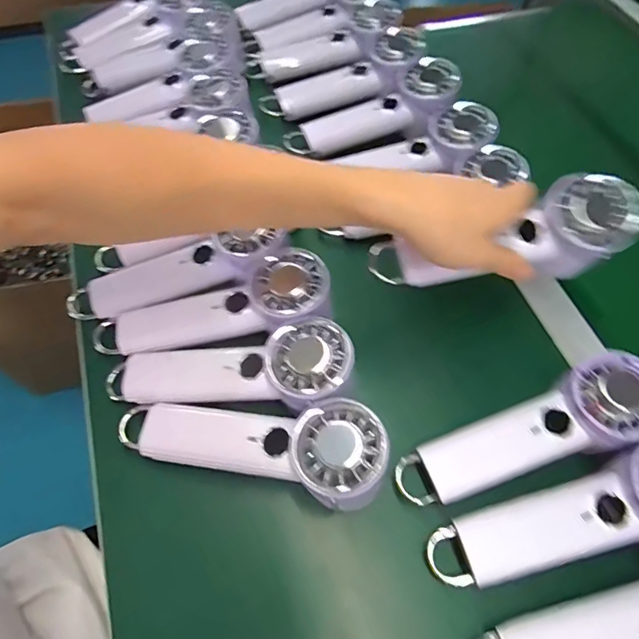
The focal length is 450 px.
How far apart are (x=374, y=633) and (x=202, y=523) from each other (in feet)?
0.58

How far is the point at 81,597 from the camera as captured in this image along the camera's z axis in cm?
37.5

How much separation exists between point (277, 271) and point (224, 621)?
12.14 inches

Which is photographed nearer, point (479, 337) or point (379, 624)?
point (379, 624)

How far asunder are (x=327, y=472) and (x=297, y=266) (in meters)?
0.16

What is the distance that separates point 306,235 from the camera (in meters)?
0.45

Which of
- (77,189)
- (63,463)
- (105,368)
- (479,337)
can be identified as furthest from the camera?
(63,463)

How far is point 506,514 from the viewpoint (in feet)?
1.02

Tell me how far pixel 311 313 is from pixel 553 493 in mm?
209

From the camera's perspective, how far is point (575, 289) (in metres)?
0.82

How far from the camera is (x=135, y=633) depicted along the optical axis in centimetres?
38.1

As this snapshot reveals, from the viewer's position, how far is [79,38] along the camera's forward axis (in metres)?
0.58

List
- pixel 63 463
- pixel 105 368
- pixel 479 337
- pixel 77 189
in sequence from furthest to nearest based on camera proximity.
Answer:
pixel 63 463 > pixel 479 337 > pixel 105 368 > pixel 77 189

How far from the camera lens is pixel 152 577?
1.319ft

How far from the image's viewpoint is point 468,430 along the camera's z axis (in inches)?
13.28

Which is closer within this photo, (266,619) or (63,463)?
(266,619)

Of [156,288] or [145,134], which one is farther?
[156,288]

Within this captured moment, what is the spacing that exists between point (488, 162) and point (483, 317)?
0.15 m

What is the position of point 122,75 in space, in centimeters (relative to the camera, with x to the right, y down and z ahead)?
(-23.6, -29.3, 54.1)

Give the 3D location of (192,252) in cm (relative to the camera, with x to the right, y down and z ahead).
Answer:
(-11.2, -5.9, 39.6)

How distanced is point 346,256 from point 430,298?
0.311ft

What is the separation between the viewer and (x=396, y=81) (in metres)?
0.51

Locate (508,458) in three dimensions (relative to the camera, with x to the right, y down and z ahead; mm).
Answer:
(136, 99, 324)
